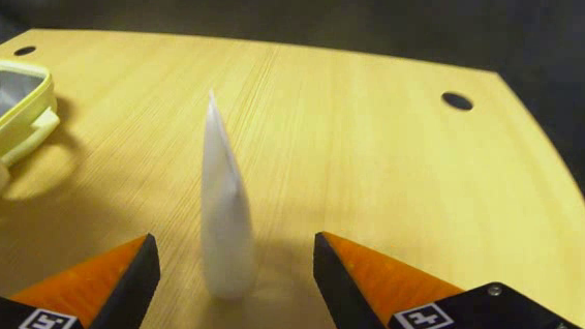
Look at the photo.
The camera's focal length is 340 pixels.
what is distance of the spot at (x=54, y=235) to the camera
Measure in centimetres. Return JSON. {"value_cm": 24.0}
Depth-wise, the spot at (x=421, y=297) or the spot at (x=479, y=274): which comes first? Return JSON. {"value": "spot at (x=421, y=297)"}
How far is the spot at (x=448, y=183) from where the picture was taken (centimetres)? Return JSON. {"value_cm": 34.4}
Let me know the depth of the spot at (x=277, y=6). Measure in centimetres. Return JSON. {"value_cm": 50.9}
